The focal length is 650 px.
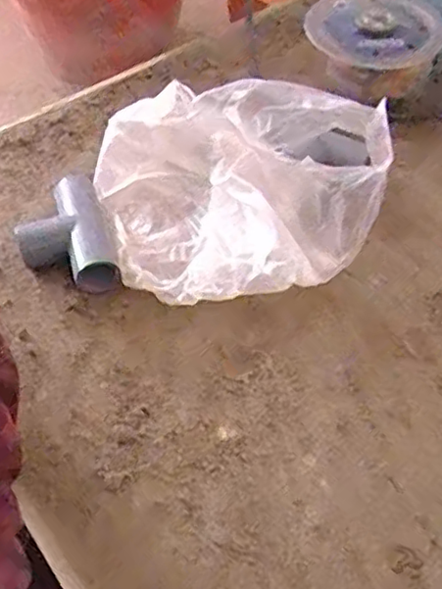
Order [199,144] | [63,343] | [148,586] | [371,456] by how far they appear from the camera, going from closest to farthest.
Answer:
[148,586]
[371,456]
[63,343]
[199,144]

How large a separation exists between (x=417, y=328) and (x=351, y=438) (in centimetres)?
8.5

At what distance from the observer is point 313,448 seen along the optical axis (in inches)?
13.69

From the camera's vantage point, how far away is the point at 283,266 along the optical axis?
38.1cm

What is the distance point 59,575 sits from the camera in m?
0.308

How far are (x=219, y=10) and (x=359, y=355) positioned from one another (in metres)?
0.566

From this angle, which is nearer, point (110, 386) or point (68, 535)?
point (68, 535)

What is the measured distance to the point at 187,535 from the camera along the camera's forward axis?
1.061 ft

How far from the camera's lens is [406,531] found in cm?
32.4

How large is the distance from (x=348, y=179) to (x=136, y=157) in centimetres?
14.9

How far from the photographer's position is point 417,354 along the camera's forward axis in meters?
0.385

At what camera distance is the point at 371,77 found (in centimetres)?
43.8

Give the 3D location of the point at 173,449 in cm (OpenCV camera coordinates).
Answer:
(-2.5, 8.2, 34.9)

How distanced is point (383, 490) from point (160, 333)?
5.83 inches

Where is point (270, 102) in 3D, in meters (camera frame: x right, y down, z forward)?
(0.031, -0.118, 0.394)

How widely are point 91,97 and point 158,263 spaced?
0.191m

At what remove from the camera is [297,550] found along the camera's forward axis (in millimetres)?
320

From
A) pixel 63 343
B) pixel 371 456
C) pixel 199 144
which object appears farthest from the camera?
pixel 199 144

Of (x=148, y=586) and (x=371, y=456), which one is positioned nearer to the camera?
(x=148, y=586)

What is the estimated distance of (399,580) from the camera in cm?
31.0

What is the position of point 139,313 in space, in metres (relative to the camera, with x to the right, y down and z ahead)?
(-0.049, 0.011, 0.393)

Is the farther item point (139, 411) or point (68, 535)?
point (139, 411)

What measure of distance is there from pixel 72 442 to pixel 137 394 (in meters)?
0.044
